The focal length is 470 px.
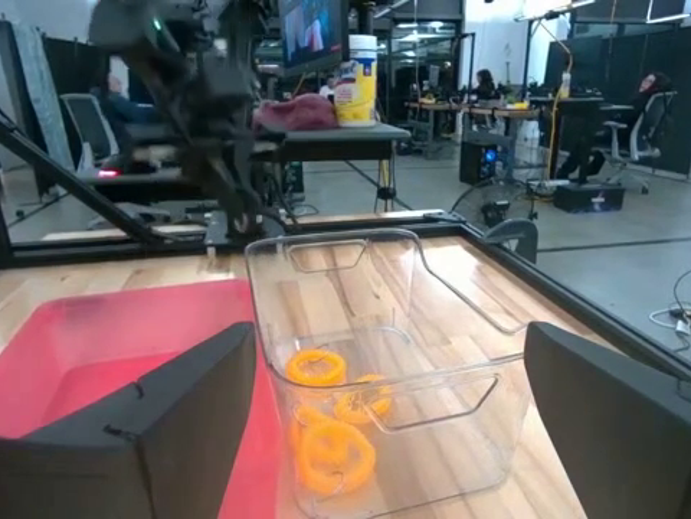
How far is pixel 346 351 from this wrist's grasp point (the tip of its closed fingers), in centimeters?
35.7

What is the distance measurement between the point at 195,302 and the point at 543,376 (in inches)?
15.62

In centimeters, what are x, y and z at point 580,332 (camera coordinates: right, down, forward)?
(25.1, 7.8, 48.9)

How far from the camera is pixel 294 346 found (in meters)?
0.469

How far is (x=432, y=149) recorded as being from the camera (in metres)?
5.525

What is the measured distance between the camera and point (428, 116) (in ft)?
17.796

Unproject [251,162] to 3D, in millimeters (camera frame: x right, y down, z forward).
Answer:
(-102, -106, 505)

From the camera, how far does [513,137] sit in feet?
15.307

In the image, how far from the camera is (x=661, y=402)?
0.216 ft

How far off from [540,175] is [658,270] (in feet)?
6.602

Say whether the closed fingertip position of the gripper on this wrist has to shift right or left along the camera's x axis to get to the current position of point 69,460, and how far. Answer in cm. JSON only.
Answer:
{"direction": "left", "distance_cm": 3.9}

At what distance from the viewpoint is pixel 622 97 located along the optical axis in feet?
15.435

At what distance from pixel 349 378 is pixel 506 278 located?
0.315 meters

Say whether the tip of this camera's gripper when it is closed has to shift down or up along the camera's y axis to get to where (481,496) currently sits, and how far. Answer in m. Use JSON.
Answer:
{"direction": "down", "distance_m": 0.133}

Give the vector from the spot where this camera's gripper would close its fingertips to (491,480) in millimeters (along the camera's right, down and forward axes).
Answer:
(85, 127, 193)

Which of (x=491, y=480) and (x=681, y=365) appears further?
(x=681, y=365)

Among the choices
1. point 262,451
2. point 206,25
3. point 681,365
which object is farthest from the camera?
point 206,25

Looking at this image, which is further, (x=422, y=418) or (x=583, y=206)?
(x=583, y=206)

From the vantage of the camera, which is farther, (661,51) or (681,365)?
(661,51)

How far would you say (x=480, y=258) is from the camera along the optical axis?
703 mm

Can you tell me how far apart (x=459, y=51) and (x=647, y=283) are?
3.492m

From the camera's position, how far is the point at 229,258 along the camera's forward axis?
71.0cm

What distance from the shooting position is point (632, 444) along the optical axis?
71 millimetres

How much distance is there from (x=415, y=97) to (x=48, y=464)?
5689 mm

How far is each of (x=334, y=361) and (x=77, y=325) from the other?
238 mm

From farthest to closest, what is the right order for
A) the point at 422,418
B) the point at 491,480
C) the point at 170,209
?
the point at 170,209, the point at 491,480, the point at 422,418

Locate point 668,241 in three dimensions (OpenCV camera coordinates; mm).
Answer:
(2349, -131, 3313)
